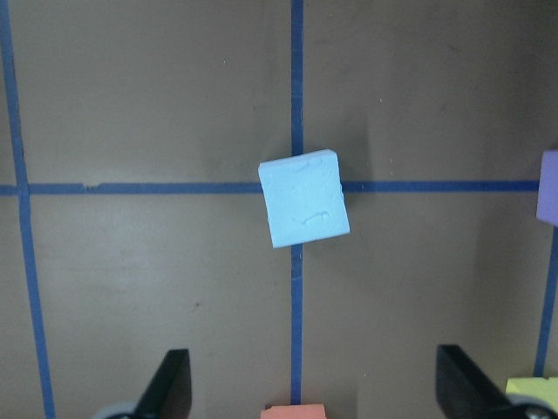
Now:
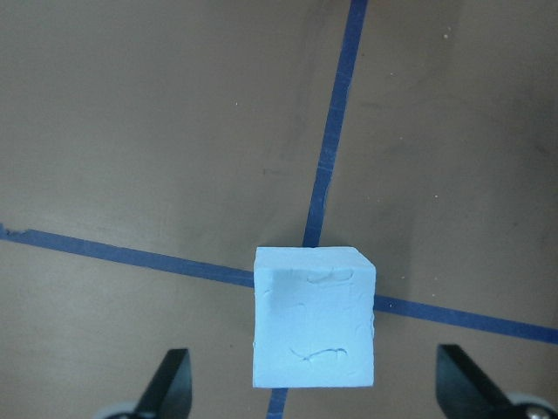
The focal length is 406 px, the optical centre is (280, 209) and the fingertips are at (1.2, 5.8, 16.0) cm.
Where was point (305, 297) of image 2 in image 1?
[294, 183]
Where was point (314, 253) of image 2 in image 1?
[299, 157]
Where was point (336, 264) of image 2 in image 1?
[311, 158]
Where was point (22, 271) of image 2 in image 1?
[104, 214]
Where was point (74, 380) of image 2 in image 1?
[156, 281]
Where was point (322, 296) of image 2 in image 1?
[305, 179]
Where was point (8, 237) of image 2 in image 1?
[89, 192]
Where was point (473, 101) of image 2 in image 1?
[395, 22]
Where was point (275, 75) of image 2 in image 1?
[247, 33]
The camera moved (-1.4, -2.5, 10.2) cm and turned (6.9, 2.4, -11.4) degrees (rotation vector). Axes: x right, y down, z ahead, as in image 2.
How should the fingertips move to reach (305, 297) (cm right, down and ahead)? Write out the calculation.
Same point in image 1: (294, 183)
Lens distortion: small
With the camera's turn undone = (294, 183) rotated by (-6.9, -2.4, 11.4) degrees = (277, 233)
Shift in y = 233 − 297 = -64 px
Pixels from centre = 233 − 209 = 24 px
Depth = (focal length × move down − pixels from centre × move ahead) ÷ shift = (406 × (-2.5) − 24 × 10.2) ÷ (-64) = (-1015 − 244.8) ÷ (-64) = -1259.8 ÷ (-64) = 19.7 cm
Right of the camera = (x − centre x) × depth ÷ focal length = (305 − 280) × 19.7 ÷ 406 = 1.2 cm
Down from the camera = (y − centre y) × depth ÷ focal length = (297 − 209) × 19.7 ÷ 406 = 4.3 cm
From the fingertips = (right, down, depth) − fingertips = (1.2, 4.3, 19.7) − (1.2, 5.8, 16.0) = (0.0, -1.5, 3.7) cm
Is that point where the fingertips would close? no
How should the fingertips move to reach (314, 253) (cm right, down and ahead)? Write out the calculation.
Same point in image 1: (299, 157)
Lens distortion: small
With the camera's turn undone = (299, 157) rotated by (-6.9, -2.4, 11.4) degrees = (287, 209)
Shift in y = 209 − 253 = -44 px
Pixels from centre = 209 − 209 = 0 px
Depth = (focal length × move down − pixels from centre × move ahead) ÷ shift = (406 × (-2.5) − 0 × 10.2) ÷ (-44) = (-1015 − 0) ÷ (-44) = -1015 ÷ (-44) = 23.1 cm
Right of the camera = (x − centre x) × depth ÷ focal length = (314 − 280) × 23.1 ÷ 406 = 1.9 cm
Down from the camera = (y − centre y) × depth ÷ focal length = (253 − 209) × 23.1 ÷ 406 = 2.5 cm
From the fingertips = (right, down, depth) − fingertips = (1.9, 2.5, 23.1) − (1.2, 5.8, 16.0) = (0.7, -3.3, 7.1) cm
Is that point where the fingertips would close? no
